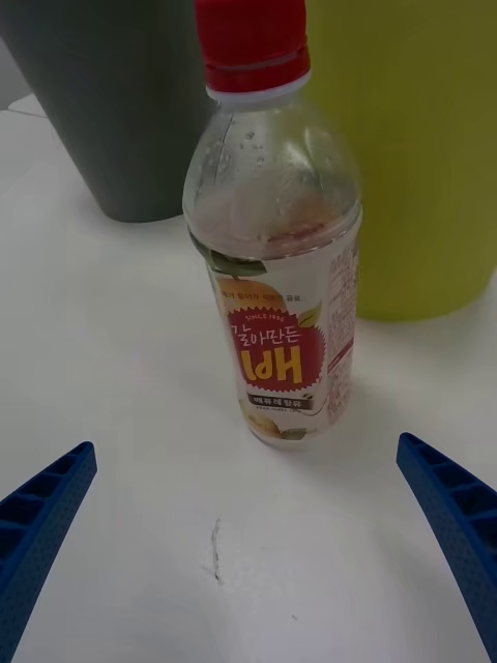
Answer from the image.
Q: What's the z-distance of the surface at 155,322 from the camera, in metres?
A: Around 0.334 m.
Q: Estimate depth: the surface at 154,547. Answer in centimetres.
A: Roughly 20.8 cm from the viewpoint.
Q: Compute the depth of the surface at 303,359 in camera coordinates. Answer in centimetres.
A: Its depth is about 17.8 cm.
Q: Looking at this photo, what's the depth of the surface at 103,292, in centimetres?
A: Roughly 37.2 cm.
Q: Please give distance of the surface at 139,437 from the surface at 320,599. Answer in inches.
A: I'd say 5.4 in.
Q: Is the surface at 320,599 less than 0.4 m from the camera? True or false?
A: true
